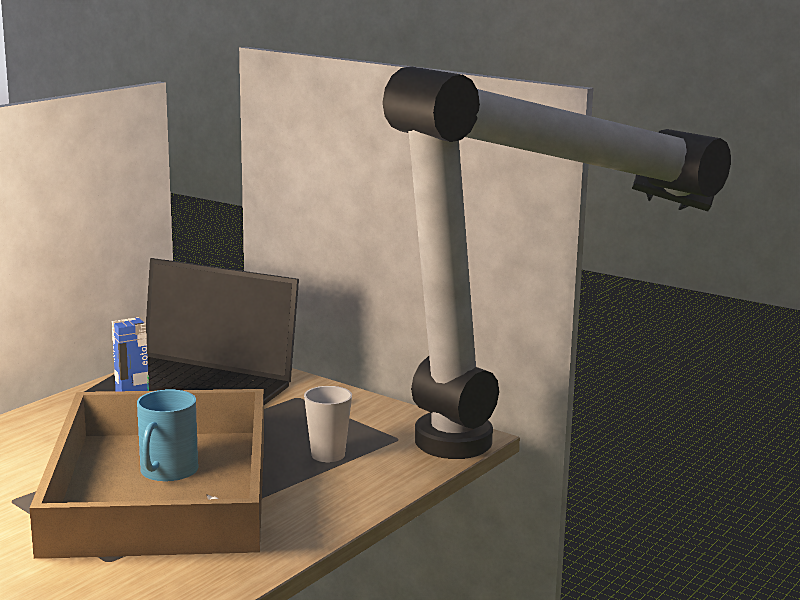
(1) Please compute the straight-line distance between the cup @ <328, 421> and the laptop @ <217, 329>.
[A] 62 cm
[B] 44 cm
Solution: [B]
(2) Could you figure out which of the mug @ <167, 435> and the laptop @ <217, 329> is farther away?
[A] the mug
[B] the laptop
Solution: [B]
(3) Report the depth value at the cup @ <328, 421>.
[A] 114 cm
[B] 196 cm
Solution: [B]
(4) How far is it from the box @ <130, 355> over to the mug @ <167, 435>?
[A] 72 cm
[B] 13 cm
[C] 40 cm
[D] 23 cm
Solution: [D]
(5) From the camera's point of view, how much farther is point <764, 497> than the box @ <130, 355>?
[A] 138 cm
[B] 68 cm
Solution: [A]
